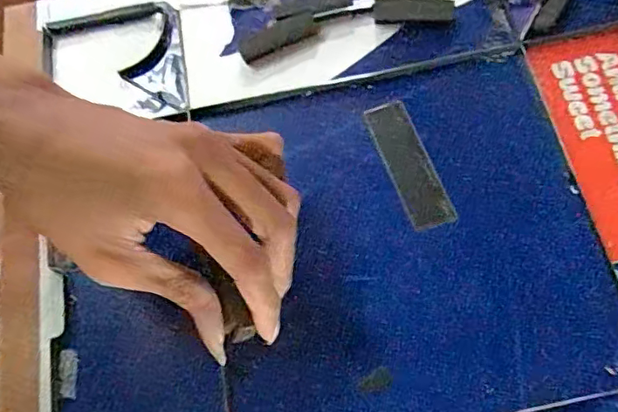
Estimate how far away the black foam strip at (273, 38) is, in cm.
32.8
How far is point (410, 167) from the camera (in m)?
0.296
